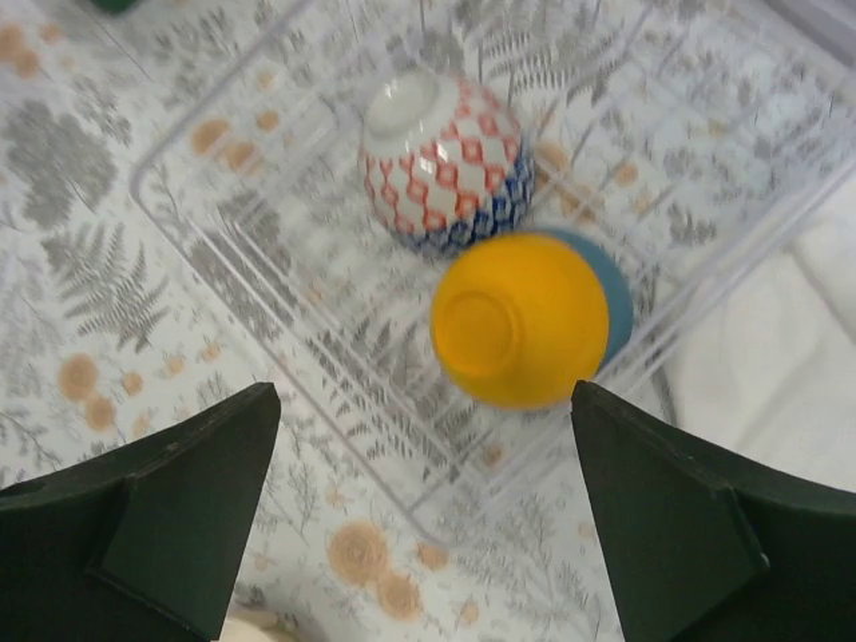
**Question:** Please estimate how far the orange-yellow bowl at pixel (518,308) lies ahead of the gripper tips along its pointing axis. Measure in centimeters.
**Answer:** Roughly 10.4 cm

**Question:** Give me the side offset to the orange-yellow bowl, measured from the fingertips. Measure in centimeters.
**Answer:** Right 4.8 cm

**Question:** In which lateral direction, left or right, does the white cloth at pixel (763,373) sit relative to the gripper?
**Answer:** Right

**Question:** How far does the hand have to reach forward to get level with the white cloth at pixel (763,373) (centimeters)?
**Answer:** Roughly 10.6 cm

